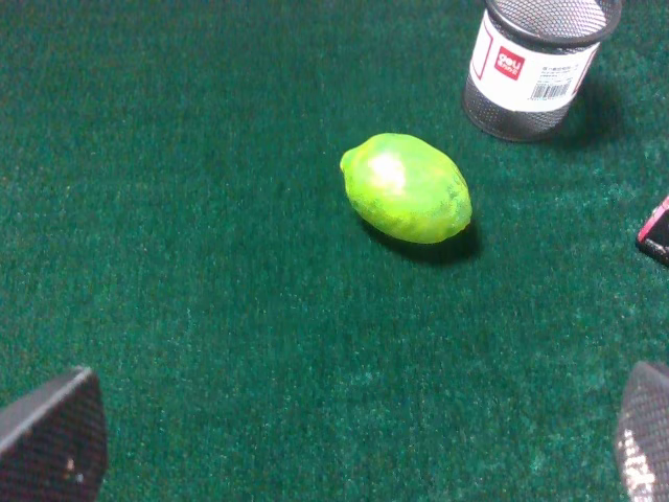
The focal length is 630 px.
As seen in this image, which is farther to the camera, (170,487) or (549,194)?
(549,194)

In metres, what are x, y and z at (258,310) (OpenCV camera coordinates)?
(-0.047, 0.039, 0.401)

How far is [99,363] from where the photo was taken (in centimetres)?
38.0

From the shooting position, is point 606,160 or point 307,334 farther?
point 606,160

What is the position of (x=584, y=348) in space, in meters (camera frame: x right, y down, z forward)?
(0.155, 0.062, 0.394)

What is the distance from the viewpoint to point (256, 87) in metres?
0.504

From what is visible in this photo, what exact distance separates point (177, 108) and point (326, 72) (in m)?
0.122

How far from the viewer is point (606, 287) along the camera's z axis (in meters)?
0.417

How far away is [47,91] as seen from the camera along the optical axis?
1.626 feet

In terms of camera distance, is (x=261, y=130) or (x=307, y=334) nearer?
(x=307, y=334)

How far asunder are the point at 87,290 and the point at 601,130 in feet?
1.273

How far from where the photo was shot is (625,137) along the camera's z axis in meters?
0.487

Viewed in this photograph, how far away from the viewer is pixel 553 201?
45.2 cm

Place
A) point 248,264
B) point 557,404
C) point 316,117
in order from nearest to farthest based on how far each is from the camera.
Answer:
point 557,404 < point 248,264 < point 316,117

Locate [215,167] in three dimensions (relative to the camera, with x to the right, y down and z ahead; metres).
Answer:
(-0.085, -0.058, 0.461)

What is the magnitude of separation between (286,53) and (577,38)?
0.747 feet

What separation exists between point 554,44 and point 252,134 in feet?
0.714

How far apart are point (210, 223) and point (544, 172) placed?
0.243 metres

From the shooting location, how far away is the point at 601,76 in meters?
0.520

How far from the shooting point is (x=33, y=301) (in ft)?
1.313

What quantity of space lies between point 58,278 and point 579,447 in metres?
0.332

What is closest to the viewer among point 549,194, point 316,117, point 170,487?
point 170,487

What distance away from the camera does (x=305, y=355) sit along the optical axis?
386 mm
